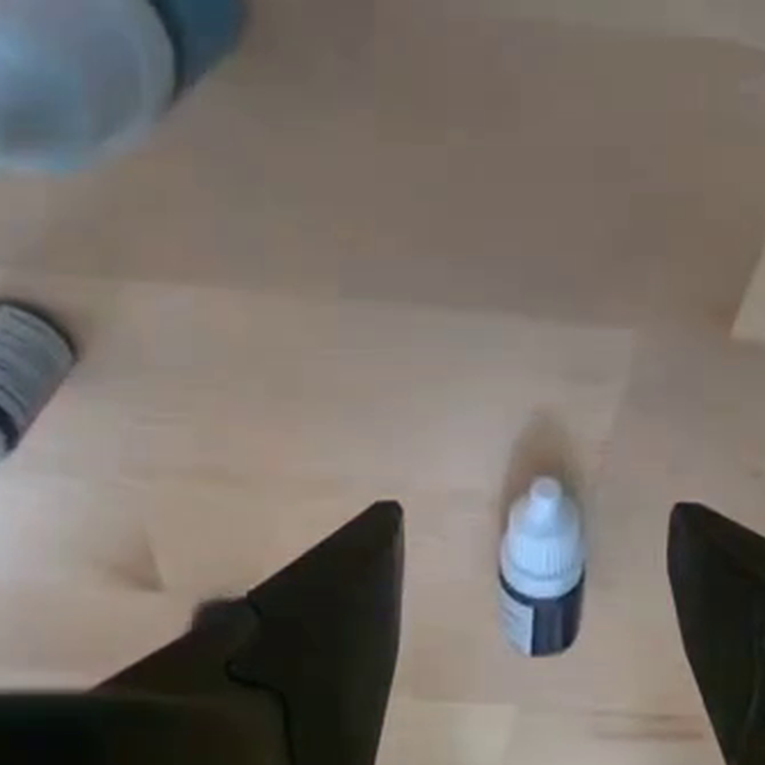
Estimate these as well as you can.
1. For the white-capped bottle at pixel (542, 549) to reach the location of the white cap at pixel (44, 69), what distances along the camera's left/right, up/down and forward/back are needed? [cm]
5.2 cm left, 5.8 cm up, 8.0 cm back
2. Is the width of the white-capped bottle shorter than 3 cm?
yes
